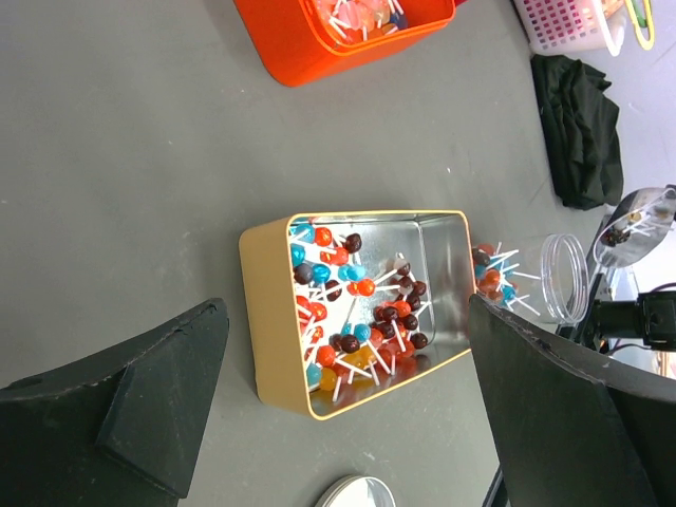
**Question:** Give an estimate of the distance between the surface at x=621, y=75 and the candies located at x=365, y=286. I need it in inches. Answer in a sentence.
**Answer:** Measured in 3D, the distance from the surface at x=621, y=75 to the candies located at x=365, y=286 is 29.7 inches.

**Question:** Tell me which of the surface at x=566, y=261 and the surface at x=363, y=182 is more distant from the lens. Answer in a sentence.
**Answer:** Between the surface at x=566, y=261 and the surface at x=363, y=182, the greater distance from the camera belongs to the surface at x=566, y=261.

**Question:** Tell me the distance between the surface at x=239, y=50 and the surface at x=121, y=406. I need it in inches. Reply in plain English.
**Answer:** Straight-line distance, the surface at x=239, y=50 to the surface at x=121, y=406: 10.0 inches.

